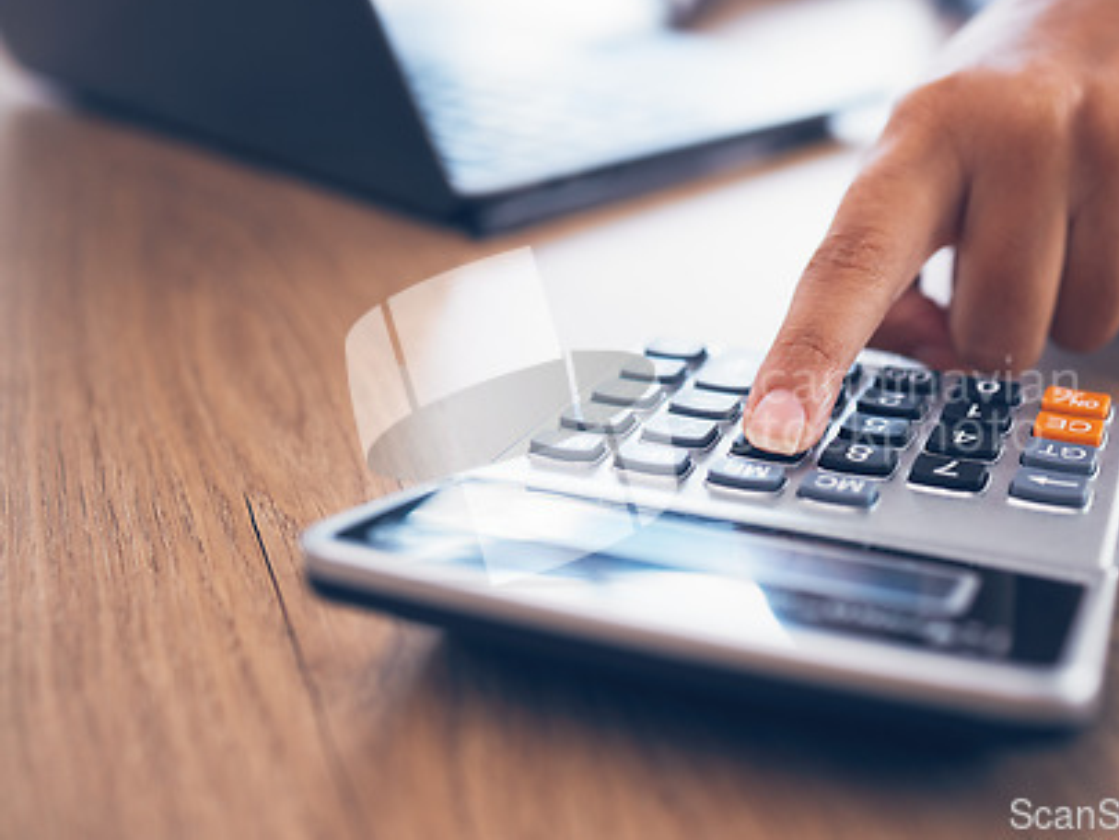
- how big is the calculator keypad near [855, 440] lengthwise
Answer in cm.
- roughly 9.6 centimeters
- How long is the calculator display screen near [725, 573] in reality? Answer in cm.
- roughly 10.4 centimeters
- Could you tell me how far apart the calculator near [786, 540] and the calculator keypad near [855, 440] really are? Answer in cm.
- roughly 3.2 centimeters
